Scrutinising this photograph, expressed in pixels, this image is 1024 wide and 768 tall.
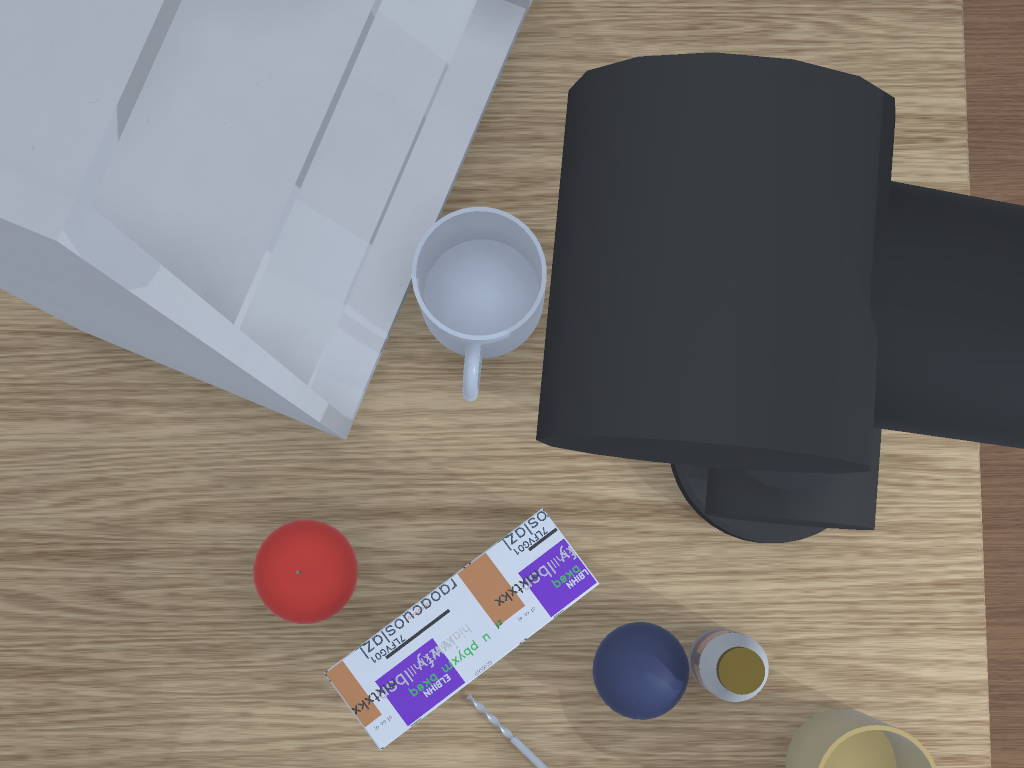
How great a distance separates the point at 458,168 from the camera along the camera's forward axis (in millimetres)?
1179

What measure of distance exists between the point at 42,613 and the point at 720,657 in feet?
1.582

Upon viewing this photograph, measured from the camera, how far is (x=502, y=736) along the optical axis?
1.148 meters

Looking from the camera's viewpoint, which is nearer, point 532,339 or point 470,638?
point 470,638

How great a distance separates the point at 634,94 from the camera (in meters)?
0.497

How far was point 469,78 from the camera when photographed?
1.184 m

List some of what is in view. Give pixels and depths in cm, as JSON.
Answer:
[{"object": "ball", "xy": [640, 670], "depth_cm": 108.7}]

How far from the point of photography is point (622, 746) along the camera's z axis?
114.7 centimetres

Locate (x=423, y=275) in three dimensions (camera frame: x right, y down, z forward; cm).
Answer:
(-6.3, -7.7, 114.8)

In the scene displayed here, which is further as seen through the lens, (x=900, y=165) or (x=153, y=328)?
(x=900, y=165)

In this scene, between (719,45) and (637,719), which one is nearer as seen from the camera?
(637,719)

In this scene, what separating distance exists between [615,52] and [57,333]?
18.04 inches

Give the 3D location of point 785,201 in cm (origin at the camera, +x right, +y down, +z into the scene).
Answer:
(8.1, -5.4, 48.2)

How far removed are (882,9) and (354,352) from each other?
46.7 centimetres

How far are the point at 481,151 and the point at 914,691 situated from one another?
499mm

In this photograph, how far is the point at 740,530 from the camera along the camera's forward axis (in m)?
1.128

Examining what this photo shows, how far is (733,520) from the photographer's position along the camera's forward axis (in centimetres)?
112.9

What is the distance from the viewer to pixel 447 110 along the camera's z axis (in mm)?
1182
